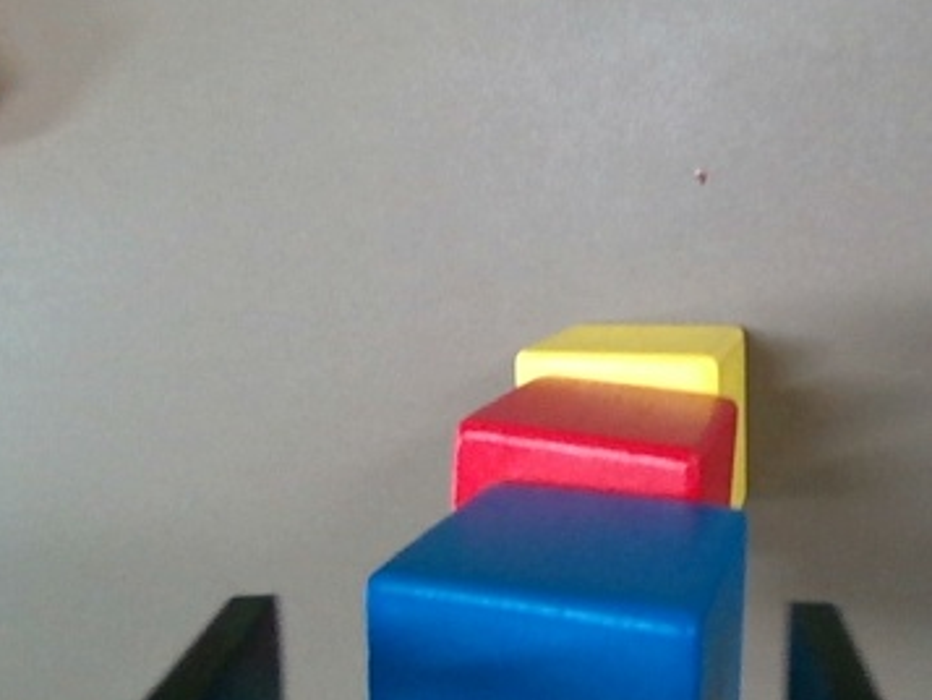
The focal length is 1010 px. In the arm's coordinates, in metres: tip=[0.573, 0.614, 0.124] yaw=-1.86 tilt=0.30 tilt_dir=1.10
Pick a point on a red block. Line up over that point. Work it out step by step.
Red block: pixel (565, 432)
Where the gripper would land: (543, 640)
Error right in the image ≈ -0.007 m (as if seen from straight overhead; perspective puts the point's pixel right of the landing spot)
Error up in the image ≈ 0.027 m
Image right, in the arm's axes = (cos(yaw), sin(yaw)) = (cos(-1.86), sin(-1.86)) = (-0.285, -0.958)
Image up, in the arm's axes = (-sin(yaw), cos(yaw)) = (0.958, -0.285)
Move = error right × image right + error up × image up = -0.007 × (-0.285, -0.958) + 0.027 × (0.958, -0.285) = (0.028, -0.001) m
Goal = tip + move = (0.573, 0.614) + (0.028, -0.001) = (0.601, 0.613) m
Length of the move = √(0.028² + (-0.001)²) = 0.028 m
Lined up already (within 0.02 m)? 0.028 ≥ 0.02, so no
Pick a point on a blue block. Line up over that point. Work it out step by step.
Blue block: pixel (559, 628)
Where the gripper would land: (543, 640)
Error right in the image ≈ 0.011 m
Error up in the image ≈ 0.013 m
Image right, in the arm's axes = (cos(yaw), sin(yaw)) = (cos(-1.86), sin(-1.86)) = (-0.285, -0.958)
Image up, in the arm's axes = (-sin(yaw), cos(yaw)) = (0.958, -0.285)
Move = error right × image right + error up × image up = 0.011 × (-0.285, -0.958) + 0.013 × (0.958, -0.285) = (0.009, -0.014) m
Goal = tip + move = (0.573, 0.614) + (0.009, -0.014) = (0.582, 0.600) m
Length of the move = √(0.009² + (-0.014)²) = 0.017 m
Lined up already (within 0.02 m)? 0.017 < 0.02, so yes
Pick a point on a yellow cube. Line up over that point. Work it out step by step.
Yellow cube: pixel (674, 359)
Where the gripper would land: (543, 640)
Error right in the image ≈ 0.004 m
Error up in the image ≈ 0.035 m
Image right, in the arm's axes = (cos(yaw), sin(yaw)) = (cos(-1.86), sin(-1.86)) = (-0.285, -0.958)
Image up, in the arm's axes = (-sin(yaw), cos(yaw)) = (0.958, -0.285)
Move = error right × image right + error up × image up = 0.004 × (-0.285, -0.958) + 0.035 × (0.958, -0.285) = (0.032, -0.014) m
Goal = tip + move = (0.573, 0.614) + (0.032, -0.014) = (0.605, 0.600) m
Length of the move = √(0.032² + (-0.014)²) = 0.035 m
Lined up already (within 0.02 m)? 0.035 ≥ 0.02, so no
